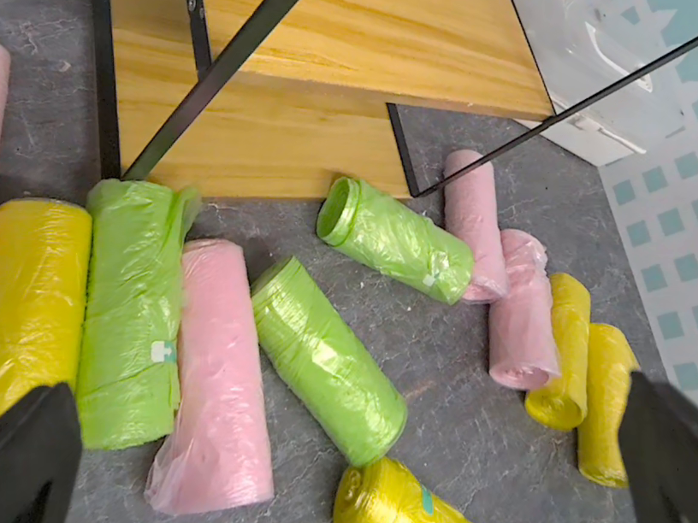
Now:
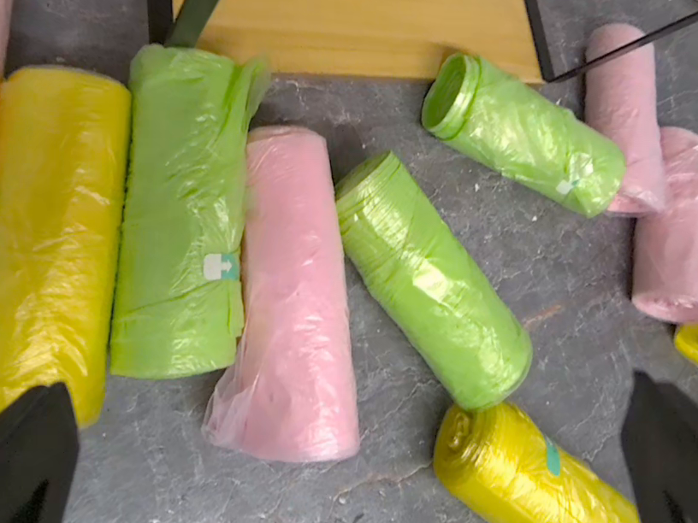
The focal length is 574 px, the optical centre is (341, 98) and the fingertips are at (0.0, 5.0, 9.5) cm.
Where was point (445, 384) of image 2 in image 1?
[340, 448]
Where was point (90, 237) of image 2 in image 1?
[62, 331]
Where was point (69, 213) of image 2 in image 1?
[47, 312]
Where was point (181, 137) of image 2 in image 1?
[133, 249]
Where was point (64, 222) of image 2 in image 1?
[43, 320]
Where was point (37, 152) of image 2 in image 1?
[20, 266]
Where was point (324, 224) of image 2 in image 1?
[243, 315]
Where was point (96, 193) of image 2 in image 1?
[67, 296]
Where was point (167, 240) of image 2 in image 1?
[121, 332]
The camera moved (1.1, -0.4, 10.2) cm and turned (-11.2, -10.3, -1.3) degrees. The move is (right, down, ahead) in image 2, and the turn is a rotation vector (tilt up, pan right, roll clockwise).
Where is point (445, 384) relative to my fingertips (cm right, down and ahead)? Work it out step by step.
Match in image 1: (340, 448)
Lens distortion: small, but non-square pixels can throw off triangulation
Depth by eye: about 30.7 cm
Right of the camera: about 5.6 cm
Down from the camera: about 14.4 cm
From the fingertips = (right, down, depth) - fingertips = (5.6, 14.4, 30.7) - (0.0, 5.0, 9.5) = (5.6, 9.4, 21.2) cm
Between the fingers? no
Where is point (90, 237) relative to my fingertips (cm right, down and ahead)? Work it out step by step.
Match in image 1: (62, 331)
Lens distortion: small
With the camera's turn undone = (62, 331) rotated by (11.2, 10.3, 1.3) degrees = (188, 193)
Disparity in x = 188 - 90 = 98 px
Pixels from centre = 188 - 341 = -153 px
Depth = (focal length * move right - pixels from centre * move ahead) / disparity = (574 * 1.1 - (-153) * 10.2) / 98 = (631.4 - (-1560.6)) / 98 = 2192 / 98 = 22.4 cm
Right of the camera: about -9.8 cm
Down from the camera: about 5.1 cm
From the fingertips = (right, down, depth) - fingertips = (-9.8, 5.1, 22.4) - (0.0, 5.0, 9.5) = (-9.8, 0.1, 12.9) cm
Between the fingers? no
